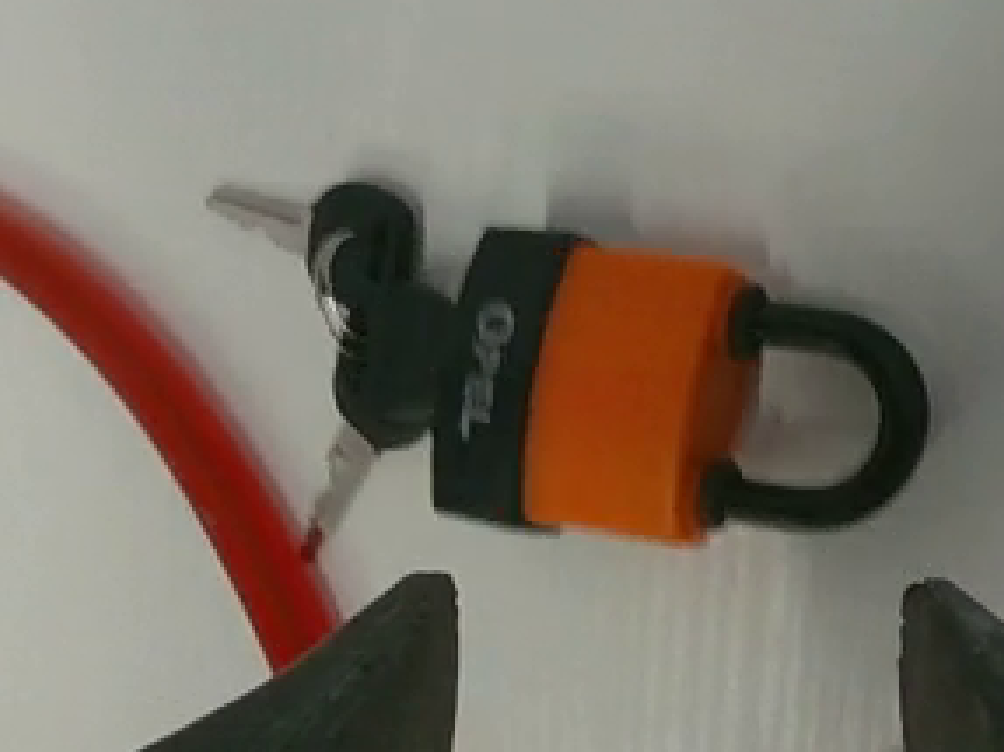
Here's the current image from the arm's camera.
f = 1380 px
What gripper opening do I need for the padlock near (596, 389)? No need to be exact.
Somewhere near 4 centimetres.

How far from the camera would you say the padlock near (596, 389) is? No need to be exact.
I'd estimate 20 centimetres.

Next: overall length of the padlock near (596, 389). No need to be exact.
Looks like 7 centimetres.

